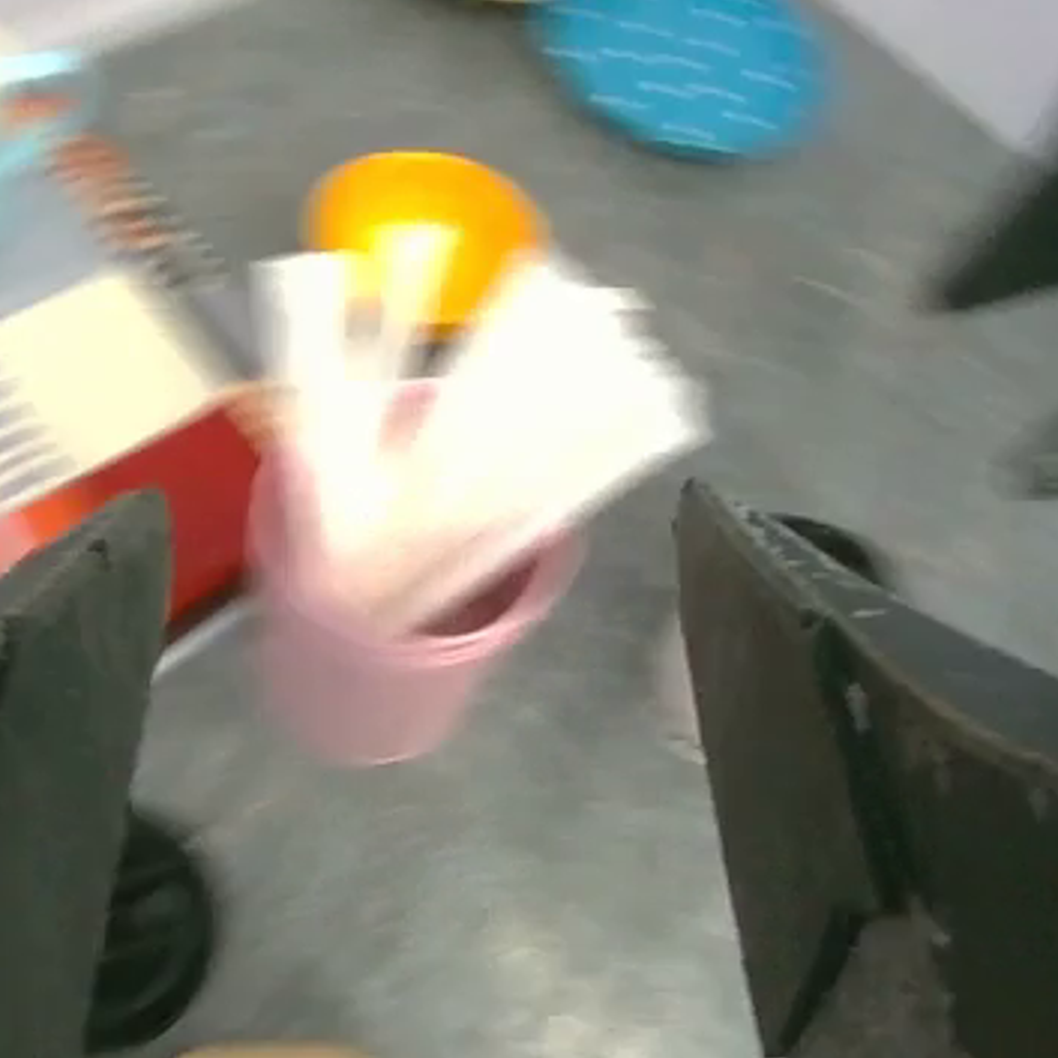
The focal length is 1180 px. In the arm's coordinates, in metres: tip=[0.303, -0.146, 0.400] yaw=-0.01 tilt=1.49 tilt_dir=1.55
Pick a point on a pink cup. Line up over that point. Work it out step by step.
Pink cup: at (367, 699)
Going straight down, the gripper lands at: (280, 958)
Offset right in the image ≈ 0.023 m
Offset up in the image ≈ 0.078 m
Image right, in the arm's axes = (cos(yaw), sin(yaw)) = (cos(-0.01), sin(-0.01)) = (1.000, -0.010)
Image up, in the arm's axes = (-sin(yaw), cos(yaw)) = (0.010, 1.000)
Move = offset right × image right + offset up × image up = 0.023 × (1.000, -0.010) + 0.078 × (0.010, 1.000) = (0.024, 0.078) m
New position = tip + move = (0.303, -0.146) + (0.024, 0.078) = (0.327, -0.068) m
Distance to move = √(0.024² + 0.078²) = 0.082 m
Lined up to begin with (within 0.02 m)? 0.082 ≥ 0.02, so no
